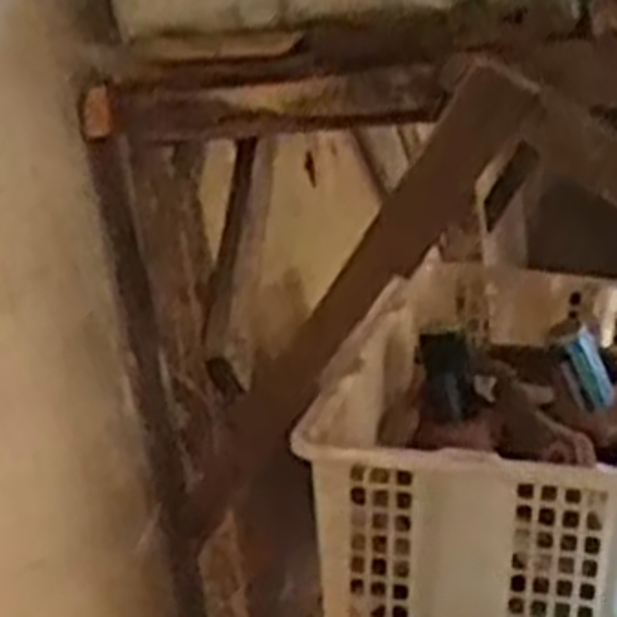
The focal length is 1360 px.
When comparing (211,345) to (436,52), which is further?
(211,345)

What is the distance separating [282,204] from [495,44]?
539mm

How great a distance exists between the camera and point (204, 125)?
968mm

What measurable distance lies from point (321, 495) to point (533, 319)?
1.633 ft

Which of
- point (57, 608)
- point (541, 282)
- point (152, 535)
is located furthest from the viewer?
point (541, 282)

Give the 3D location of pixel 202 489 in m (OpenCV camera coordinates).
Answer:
(-0.078, 0.134, 1.001)

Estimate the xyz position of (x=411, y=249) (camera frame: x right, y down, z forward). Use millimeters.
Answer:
(68, -39, 905)

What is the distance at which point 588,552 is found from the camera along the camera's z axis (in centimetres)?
88.2

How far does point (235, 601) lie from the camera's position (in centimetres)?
101.3

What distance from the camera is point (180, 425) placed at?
996 millimetres

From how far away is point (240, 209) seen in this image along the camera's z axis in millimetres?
1080

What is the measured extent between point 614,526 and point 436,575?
0.132 m

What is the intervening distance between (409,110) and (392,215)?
0.068 meters

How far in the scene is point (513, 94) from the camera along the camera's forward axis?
2.827ft

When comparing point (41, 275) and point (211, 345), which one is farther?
point (211, 345)

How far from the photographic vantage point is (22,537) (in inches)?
32.48

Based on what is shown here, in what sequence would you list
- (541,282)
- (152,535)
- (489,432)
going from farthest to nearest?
(541,282) > (489,432) > (152,535)

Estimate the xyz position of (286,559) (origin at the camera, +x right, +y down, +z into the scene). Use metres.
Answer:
(-0.017, 0.190, 1.021)

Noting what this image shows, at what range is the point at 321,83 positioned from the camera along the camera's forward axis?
35.72 inches

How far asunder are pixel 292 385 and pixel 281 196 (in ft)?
1.449

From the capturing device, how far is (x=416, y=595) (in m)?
0.935

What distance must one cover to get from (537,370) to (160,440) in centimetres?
42.9

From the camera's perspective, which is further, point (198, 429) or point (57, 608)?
point (198, 429)
